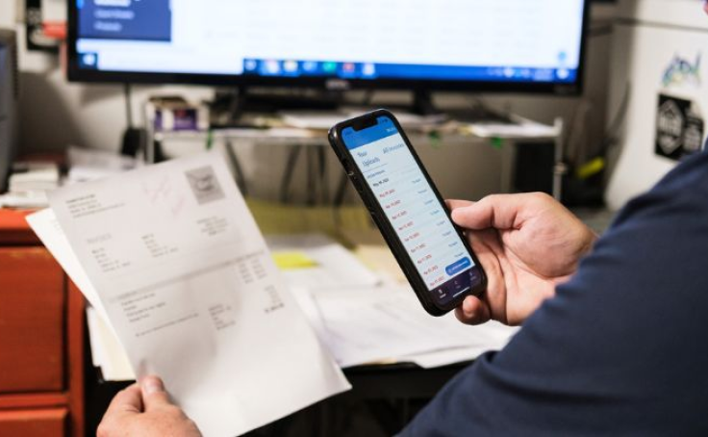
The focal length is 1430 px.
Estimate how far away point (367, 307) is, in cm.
188.7
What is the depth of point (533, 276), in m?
1.671
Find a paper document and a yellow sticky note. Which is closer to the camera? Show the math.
Paper document: at (398, 328), depth ≈ 181.6 cm
Yellow sticky note: at (293, 261), depth ≈ 203.5 cm
Comparison: 181.6 < 203.5
Closer to the camera: paper document
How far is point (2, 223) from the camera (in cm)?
173.3
